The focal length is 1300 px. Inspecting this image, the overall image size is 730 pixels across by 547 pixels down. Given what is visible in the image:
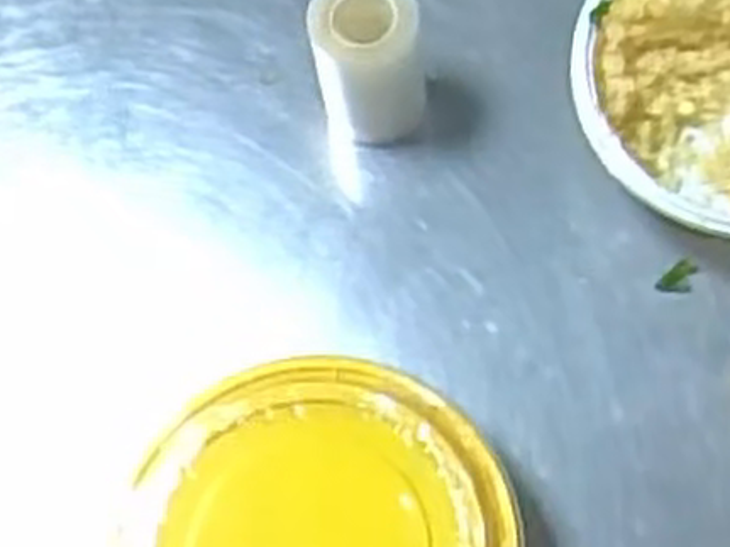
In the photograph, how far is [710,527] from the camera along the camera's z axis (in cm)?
59.2

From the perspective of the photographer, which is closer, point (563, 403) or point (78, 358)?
point (563, 403)

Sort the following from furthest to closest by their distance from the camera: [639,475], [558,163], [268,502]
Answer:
1. [558,163]
2. [639,475]
3. [268,502]

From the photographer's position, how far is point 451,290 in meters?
0.643

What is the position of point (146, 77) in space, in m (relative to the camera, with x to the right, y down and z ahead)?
(-0.113, -0.103, 0.705)

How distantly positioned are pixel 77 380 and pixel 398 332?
0.168 meters

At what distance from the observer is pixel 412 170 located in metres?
0.675

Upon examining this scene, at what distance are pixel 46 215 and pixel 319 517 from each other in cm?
24.7

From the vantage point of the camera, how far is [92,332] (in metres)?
0.684

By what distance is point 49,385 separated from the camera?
68.5 cm

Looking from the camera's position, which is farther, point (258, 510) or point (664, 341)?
point (664, 341)

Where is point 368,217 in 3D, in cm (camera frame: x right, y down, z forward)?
(0.2, -2.8, 66.7)

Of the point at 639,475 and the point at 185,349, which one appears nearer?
the point at 639,475

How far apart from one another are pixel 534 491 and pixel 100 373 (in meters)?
0.231

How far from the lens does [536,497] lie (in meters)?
0.605

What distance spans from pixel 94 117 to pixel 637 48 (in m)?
0.283

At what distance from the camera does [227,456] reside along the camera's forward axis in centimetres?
55.9

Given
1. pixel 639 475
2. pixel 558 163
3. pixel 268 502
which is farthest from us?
pixel 558 163

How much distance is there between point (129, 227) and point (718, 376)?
0.306 meters

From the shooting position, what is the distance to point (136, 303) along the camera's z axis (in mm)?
680

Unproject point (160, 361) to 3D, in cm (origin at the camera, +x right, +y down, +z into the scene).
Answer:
(-10.2, 4.5, 67.1)

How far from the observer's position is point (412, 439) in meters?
0.546

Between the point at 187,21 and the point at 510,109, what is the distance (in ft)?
0.590
